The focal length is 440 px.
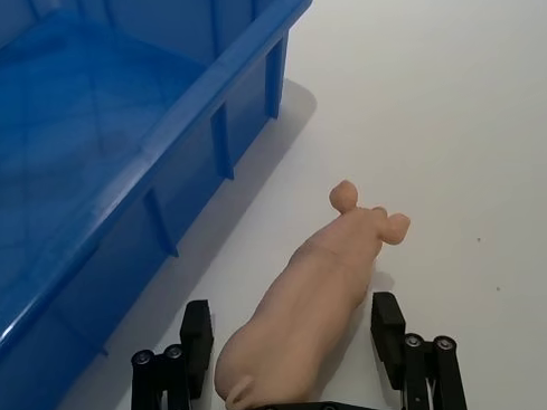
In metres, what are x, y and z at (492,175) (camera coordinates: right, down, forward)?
(0.108, -0.014, 0.215)

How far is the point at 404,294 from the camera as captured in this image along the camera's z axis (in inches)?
7.15

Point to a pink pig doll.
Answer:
[310, 303]

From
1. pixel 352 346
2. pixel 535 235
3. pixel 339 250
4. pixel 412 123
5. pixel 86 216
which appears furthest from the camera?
pixel 412 123

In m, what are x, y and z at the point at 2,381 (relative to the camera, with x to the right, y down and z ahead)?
(-0.071, 0.047, 0.116)

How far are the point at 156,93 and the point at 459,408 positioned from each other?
0.644 feet

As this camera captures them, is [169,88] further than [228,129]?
Yes

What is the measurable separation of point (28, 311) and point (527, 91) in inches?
10.37

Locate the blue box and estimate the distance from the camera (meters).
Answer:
[126,67], 0.241 meters

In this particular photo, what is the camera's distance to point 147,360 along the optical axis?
14.5 centimetres

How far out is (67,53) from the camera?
9.62 inches

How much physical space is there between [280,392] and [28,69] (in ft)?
0.711

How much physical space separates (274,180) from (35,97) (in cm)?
13.2

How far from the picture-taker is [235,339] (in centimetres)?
14.5

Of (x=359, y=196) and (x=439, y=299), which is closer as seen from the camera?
(x=439, y=299)

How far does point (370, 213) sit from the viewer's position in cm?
15.3

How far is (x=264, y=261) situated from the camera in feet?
0.613

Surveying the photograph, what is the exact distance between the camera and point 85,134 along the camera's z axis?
0.711ft

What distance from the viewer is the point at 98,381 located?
160mm
